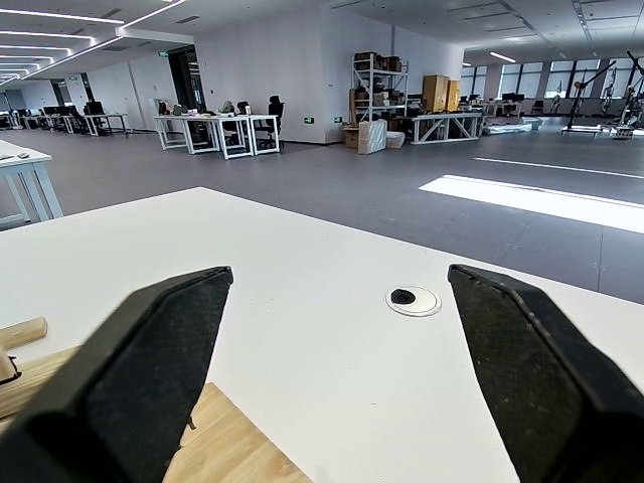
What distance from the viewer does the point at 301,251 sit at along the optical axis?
0.455 metres

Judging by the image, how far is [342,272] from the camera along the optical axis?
1.295 feet

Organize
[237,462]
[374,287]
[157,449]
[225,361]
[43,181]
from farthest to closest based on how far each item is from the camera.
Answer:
1. [43,181]
2. [374,287]
3. [225,361]
4. [237,462]
5. [157,449]

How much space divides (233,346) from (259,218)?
0.354m

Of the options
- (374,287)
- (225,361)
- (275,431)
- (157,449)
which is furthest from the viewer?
(374,287)

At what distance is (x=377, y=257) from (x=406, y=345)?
17.5cm

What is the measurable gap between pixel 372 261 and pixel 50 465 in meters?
0.389

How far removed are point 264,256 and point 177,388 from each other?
0.384 m

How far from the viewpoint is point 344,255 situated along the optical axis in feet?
1.442

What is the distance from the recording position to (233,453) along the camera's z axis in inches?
6.58

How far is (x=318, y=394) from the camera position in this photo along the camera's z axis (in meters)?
0.231

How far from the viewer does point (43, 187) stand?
126.2 cm

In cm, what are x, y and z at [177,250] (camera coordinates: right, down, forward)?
(-24.6, -1.0, 47.7)

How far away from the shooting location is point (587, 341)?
2.24 inches

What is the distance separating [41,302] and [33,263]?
0.150m

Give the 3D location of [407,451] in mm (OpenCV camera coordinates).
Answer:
(45, 122, 192)

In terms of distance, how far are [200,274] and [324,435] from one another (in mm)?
167

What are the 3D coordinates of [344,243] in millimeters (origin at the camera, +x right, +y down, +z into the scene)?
(15, -21, 476)

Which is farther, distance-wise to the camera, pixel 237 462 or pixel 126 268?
pixel 126 268

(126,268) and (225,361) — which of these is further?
(126,268)

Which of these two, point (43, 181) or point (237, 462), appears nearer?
point (237, 462)

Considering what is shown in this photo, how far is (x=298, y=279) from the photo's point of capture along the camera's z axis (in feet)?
1.257

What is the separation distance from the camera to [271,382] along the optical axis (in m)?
0.242
